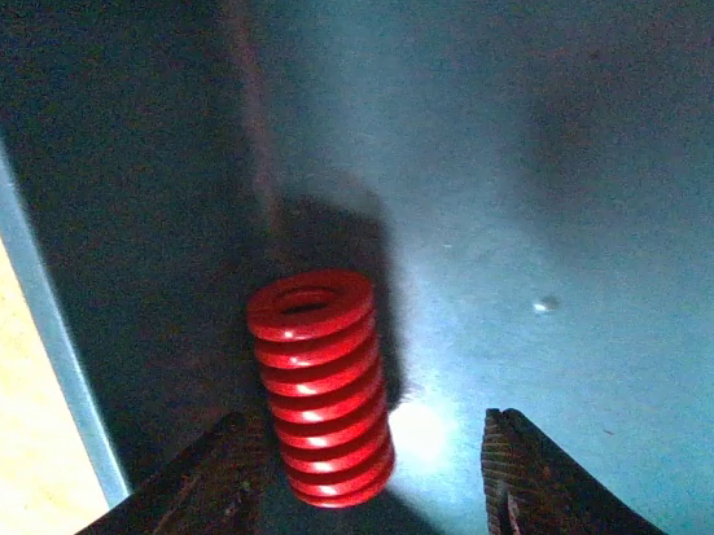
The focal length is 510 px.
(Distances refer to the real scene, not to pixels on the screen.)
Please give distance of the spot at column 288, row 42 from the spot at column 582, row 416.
0.124 m
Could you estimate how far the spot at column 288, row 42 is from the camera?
0.113 m
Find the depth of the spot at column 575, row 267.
0.123 m
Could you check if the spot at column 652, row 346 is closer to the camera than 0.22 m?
yes
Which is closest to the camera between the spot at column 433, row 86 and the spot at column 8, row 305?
the spot at column 433, row 86
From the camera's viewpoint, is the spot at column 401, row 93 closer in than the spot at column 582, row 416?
yes
